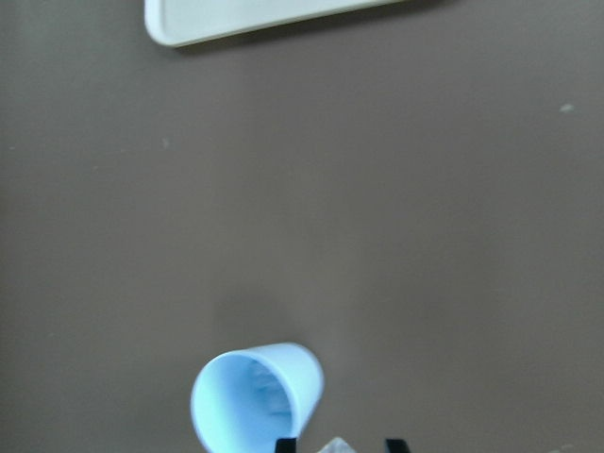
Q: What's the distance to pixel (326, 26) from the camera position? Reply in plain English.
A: Estimated at 367 millimeters.
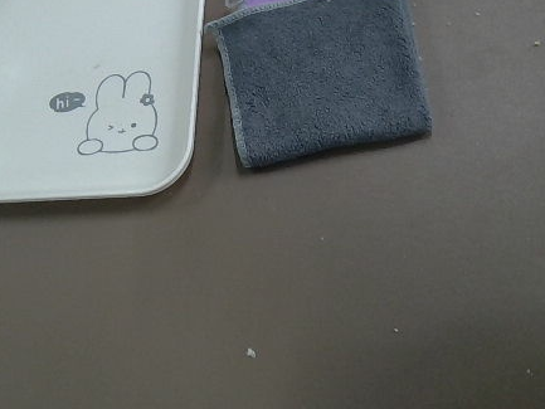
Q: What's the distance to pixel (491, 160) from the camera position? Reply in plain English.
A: Estimated at 343 millimeters.
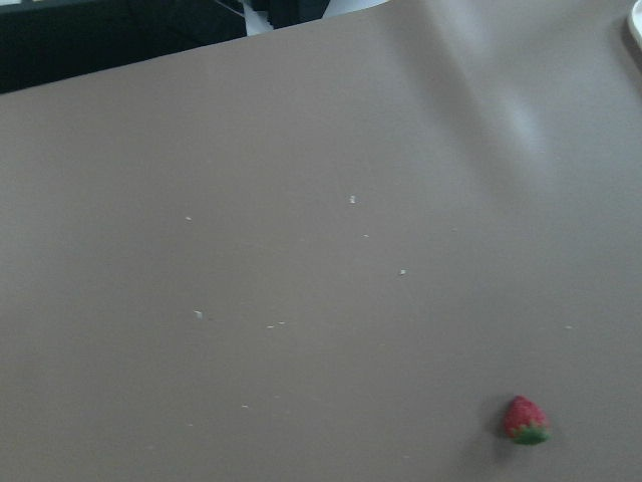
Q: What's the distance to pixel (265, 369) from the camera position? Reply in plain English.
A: Estimated at 386 millimeters.
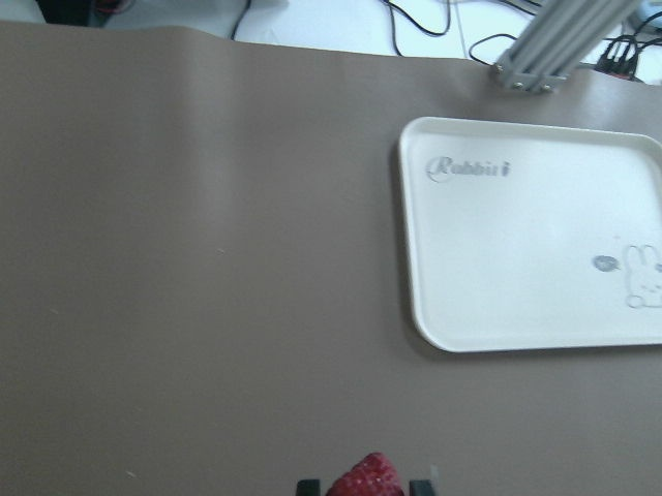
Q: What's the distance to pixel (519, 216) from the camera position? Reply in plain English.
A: Estimated at 447 millimeters.
